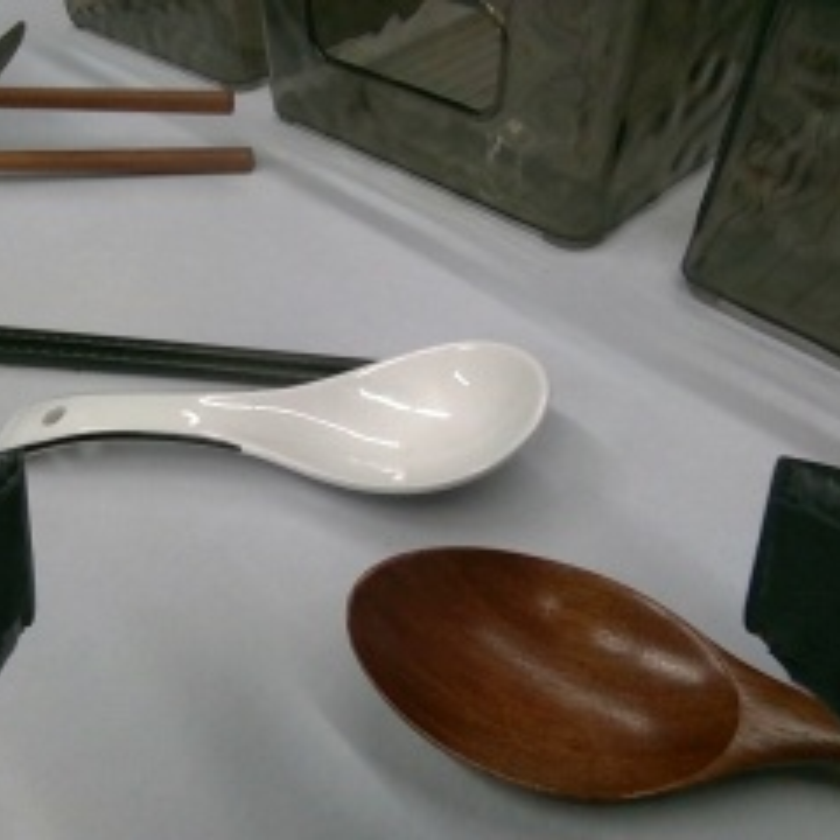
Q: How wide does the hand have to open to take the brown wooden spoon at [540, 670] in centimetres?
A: About 3.6 centimetres, judging by the image.
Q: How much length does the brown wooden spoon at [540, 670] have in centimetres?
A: It measures roughly 7.9 centimetres.
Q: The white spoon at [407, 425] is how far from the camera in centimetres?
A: Depth: 17.0 centimetres.
